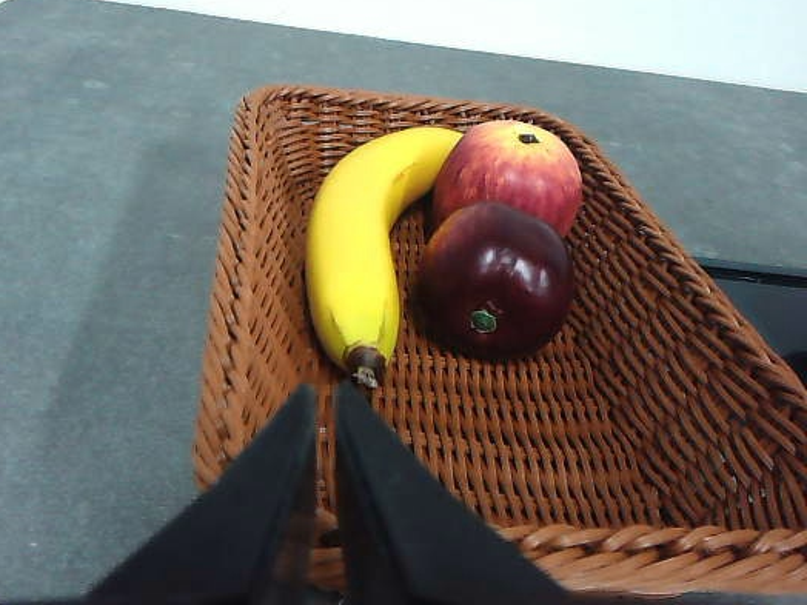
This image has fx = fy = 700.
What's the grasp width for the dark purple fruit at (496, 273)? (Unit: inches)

2.4

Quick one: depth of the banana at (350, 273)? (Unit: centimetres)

27.5

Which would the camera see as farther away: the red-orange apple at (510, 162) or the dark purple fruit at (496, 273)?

red-orange apple

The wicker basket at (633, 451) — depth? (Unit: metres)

0.267

